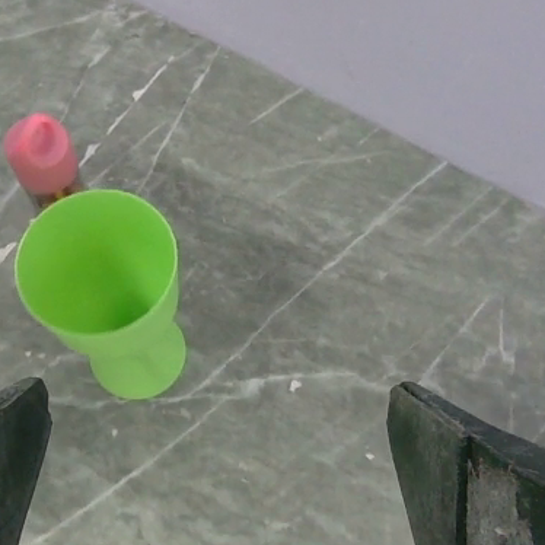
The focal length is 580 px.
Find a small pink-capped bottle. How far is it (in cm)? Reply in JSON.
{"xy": [40, 147], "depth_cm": 36.1}
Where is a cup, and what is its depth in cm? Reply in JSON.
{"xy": [98, 254], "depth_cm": 34.5}
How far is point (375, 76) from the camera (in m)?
0.485
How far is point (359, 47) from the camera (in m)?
0.470
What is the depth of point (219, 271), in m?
0.474
